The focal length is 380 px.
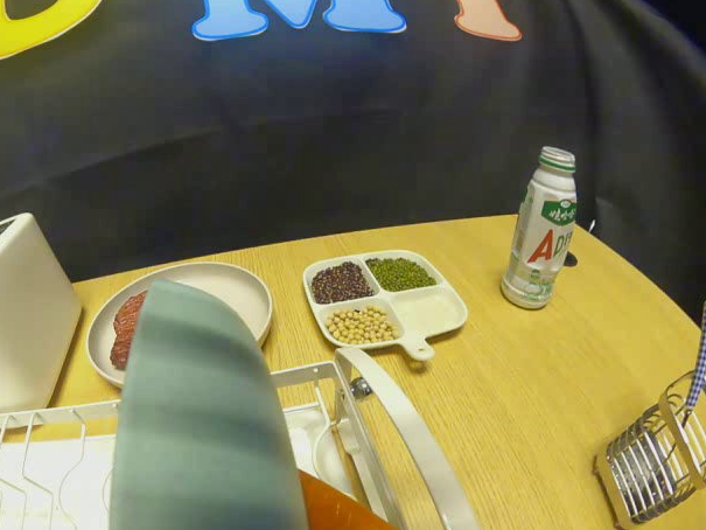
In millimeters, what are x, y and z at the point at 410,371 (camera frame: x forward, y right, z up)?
(319, 53, -103)

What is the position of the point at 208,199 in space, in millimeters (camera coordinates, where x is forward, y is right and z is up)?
(553, -215, 123)

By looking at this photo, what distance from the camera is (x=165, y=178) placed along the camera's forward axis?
1.681ft

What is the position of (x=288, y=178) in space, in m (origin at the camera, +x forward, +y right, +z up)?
(0.592, -0.095, 0.161)

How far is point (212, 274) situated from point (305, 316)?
12.2 centimetres

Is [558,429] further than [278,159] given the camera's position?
No

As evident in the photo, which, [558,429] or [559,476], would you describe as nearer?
[559,476]

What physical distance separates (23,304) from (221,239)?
362 millimetres

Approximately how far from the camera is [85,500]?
0.169m

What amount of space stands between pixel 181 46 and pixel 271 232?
1.253 ft

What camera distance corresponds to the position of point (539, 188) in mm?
335

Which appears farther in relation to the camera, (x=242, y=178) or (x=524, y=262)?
(x=242, y=178)

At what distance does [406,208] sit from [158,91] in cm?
46.8

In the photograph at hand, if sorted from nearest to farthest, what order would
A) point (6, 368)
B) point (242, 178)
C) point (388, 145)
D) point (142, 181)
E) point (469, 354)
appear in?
point (6, 368) → point (469, 354) → point (142, 181) → point (242, 178) → point (388, 145)

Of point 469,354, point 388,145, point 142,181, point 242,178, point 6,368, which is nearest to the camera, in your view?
point 6,368

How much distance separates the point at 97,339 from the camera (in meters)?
0.302

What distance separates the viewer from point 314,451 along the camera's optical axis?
0.757 ft

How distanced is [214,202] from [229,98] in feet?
0.625

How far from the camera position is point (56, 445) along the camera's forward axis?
0.666 ft

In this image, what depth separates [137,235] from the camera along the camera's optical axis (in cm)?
52.8

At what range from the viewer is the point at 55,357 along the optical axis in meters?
0.273

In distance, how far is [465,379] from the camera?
309 mm

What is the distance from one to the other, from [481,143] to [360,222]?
31.3cm
